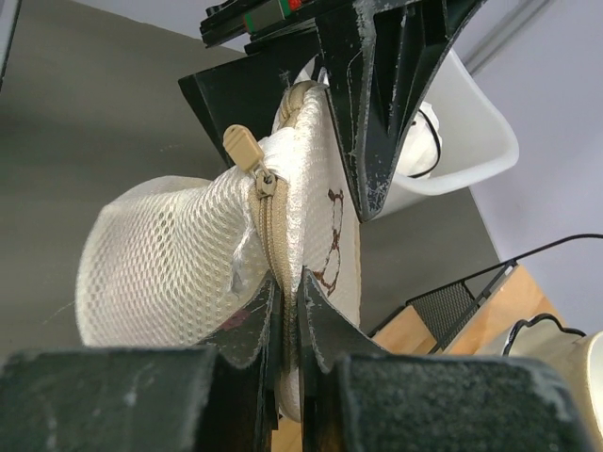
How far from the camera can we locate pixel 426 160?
485mm

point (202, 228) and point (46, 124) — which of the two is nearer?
point (202, 228)

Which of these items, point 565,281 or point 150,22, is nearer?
point 150,22

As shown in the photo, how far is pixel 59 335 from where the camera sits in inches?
11.56

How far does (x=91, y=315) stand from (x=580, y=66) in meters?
0.73

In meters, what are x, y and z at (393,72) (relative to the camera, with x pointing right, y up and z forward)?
(0.035, 0.059, 0.139)

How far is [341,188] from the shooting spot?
0.555ft

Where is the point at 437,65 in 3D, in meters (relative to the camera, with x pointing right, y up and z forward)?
(0.058, 0.070, 0.156)

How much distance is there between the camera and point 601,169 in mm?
541

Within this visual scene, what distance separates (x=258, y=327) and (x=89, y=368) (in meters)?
0.06

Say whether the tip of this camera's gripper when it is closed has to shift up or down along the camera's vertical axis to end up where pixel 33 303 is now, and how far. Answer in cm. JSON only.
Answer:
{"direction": "down", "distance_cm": 4.0}

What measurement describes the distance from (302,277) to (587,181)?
0.61 meters

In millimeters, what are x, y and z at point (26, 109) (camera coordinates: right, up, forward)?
(-275, 120, 365)

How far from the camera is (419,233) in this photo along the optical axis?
0.56 metres

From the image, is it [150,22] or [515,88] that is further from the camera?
[515,88]

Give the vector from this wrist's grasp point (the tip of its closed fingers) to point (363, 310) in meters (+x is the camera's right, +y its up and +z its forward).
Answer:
(0.078, -0.078, 0.297)

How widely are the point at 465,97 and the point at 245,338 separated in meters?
0.61

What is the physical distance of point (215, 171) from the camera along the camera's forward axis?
1.439 ft

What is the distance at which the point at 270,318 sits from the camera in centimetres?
9.6

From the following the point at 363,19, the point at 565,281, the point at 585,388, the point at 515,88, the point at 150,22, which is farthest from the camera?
the point at 515,88

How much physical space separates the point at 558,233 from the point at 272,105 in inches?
22.56

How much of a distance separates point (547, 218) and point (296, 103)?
61.1cm

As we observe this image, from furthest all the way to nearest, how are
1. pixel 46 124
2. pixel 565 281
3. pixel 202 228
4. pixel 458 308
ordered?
pixel 565 281
pixel 458 308
pixel 46 124
pixel 202 228

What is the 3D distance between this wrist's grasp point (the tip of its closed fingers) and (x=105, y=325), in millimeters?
97

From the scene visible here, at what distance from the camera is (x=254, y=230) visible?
13.2 cm

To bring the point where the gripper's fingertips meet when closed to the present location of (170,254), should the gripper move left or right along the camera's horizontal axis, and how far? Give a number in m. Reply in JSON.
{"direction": "left", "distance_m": 0.053}

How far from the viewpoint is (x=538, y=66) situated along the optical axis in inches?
24.76
